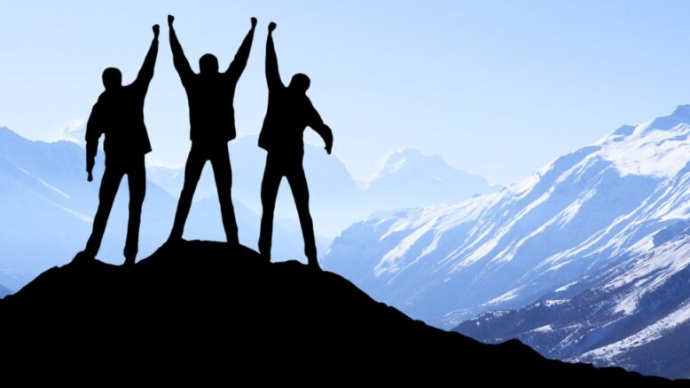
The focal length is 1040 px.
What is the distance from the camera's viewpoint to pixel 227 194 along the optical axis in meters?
26.7

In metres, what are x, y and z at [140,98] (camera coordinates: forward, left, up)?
(26.68, 5.27, 2.47)

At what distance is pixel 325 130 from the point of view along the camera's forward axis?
2765cm

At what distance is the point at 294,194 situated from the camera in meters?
27.7

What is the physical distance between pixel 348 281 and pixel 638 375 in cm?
825

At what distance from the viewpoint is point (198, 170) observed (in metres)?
26.8

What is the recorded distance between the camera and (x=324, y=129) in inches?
1087

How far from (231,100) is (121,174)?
3462 millimetres

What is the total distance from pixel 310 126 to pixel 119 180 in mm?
5185

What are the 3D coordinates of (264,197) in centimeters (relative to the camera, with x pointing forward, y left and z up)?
(2751, 213, -9)

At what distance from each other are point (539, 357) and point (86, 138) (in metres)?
13.6

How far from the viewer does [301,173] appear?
27651 mm

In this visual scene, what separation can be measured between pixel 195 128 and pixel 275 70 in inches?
103

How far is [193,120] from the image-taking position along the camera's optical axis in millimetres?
26342

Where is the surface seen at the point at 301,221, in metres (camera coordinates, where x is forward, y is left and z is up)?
(27.40, 1.16, -0.72)

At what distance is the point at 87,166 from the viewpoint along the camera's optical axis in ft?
92.8

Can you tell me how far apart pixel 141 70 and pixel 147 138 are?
1.77 metres

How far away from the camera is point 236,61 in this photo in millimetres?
26392
